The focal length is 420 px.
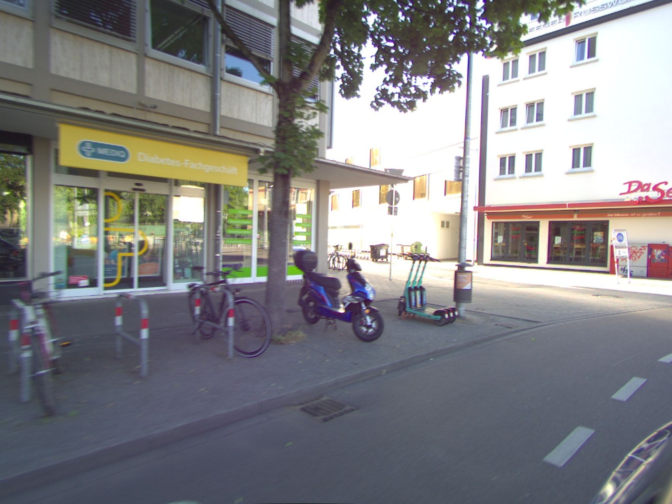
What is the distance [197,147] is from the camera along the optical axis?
25.8 ft

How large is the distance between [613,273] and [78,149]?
893 inches

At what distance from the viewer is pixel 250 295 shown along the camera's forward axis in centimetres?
504

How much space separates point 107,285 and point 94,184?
81.0 inches

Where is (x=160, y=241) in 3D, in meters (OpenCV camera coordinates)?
(-4.11, -0.24, 9.48)

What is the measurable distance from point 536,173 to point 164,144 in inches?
907

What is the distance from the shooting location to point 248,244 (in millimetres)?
47814

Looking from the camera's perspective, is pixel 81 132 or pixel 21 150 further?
pixel 21 150

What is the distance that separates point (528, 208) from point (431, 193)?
808 centimetres

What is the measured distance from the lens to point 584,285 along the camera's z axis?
597 inches

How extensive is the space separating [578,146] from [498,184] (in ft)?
14.7

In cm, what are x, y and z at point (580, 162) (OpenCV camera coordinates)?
(1337, -474, 2393)

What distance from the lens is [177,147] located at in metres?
7.58

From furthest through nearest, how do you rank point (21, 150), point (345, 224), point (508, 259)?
point (345, 224), point (508, 259), point (21, 150)

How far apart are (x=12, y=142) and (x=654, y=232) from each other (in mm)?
25604

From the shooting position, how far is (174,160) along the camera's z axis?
7.54 m

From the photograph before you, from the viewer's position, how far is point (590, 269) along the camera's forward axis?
76.2 feet

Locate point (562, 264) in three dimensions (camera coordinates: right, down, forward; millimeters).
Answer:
(12513, 678, 24186)

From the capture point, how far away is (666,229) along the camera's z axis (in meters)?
21.1

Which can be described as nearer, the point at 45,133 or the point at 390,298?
the point at 45,133

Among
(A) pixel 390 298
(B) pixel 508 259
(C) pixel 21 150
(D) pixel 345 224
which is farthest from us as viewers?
(D) pixel 345 224

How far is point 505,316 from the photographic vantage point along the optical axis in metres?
8.49

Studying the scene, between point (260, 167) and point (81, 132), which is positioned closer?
point (260, 167)
